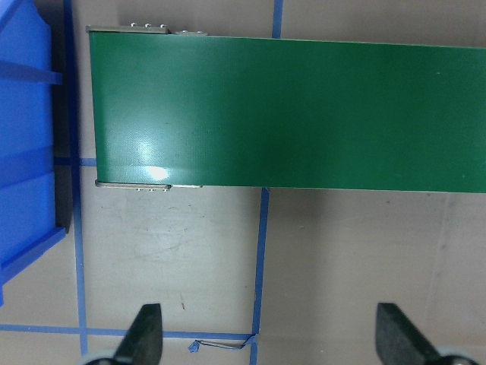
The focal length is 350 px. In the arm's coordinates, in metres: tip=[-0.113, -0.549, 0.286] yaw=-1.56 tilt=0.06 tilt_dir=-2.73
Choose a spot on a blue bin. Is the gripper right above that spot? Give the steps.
Blue bin: pixel (29, 232)
Spot straight below the gripper: (250, 189)
Gap right in the image ~ -0.247 m
Gap up in the image ~ -0.030 m
Image right, in the arm's axes = (cos(yaw), sin(yaw)) = (cos(-1.56), sin(-1.56)) = (0.011, -1.000)
Image up, in the arm's axes = (-sin(yaw), cos(yaw)) = (1.000, 0.011)
Move = gap right * image right + gap up * image up = -0.247 * (0.011, -1.000) + (-0.030) * (1.000, 0.011) = (-0.033, 0.247) m
New position = tip + move = (-0.113, -0.549) + (-0.033, 0.247) = (-0.146, -0.302) m
Distance to move = sqrt((-0.033)**2 + 0.247**2) = 0.249 m
Lined up (within 0.02 m)? 0.249 >= 0.02, so no
